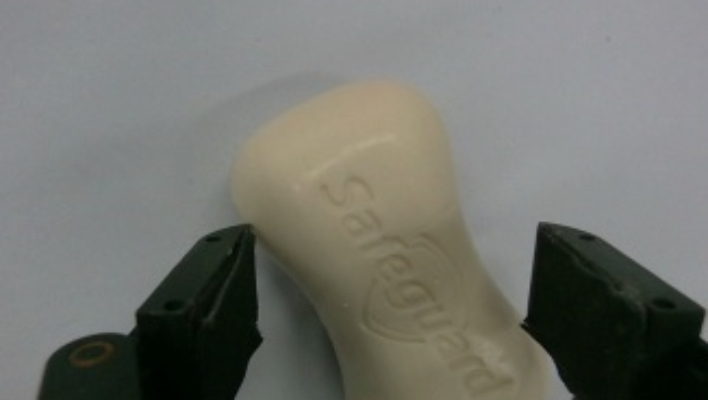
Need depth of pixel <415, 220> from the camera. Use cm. 10.1
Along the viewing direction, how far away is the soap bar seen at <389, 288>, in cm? 10.0
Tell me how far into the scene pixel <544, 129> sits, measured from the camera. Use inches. 5.6
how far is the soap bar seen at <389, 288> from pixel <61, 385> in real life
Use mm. 61
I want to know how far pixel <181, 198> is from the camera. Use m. 0.120
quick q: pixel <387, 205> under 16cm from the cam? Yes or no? yes
